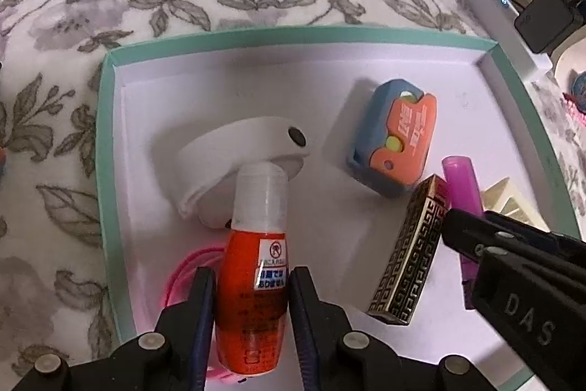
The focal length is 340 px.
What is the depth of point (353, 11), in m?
0.232
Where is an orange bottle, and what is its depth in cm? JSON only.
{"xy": [251, 285], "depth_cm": 10.9}
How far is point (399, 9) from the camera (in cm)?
24.3
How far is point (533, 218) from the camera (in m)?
0.154
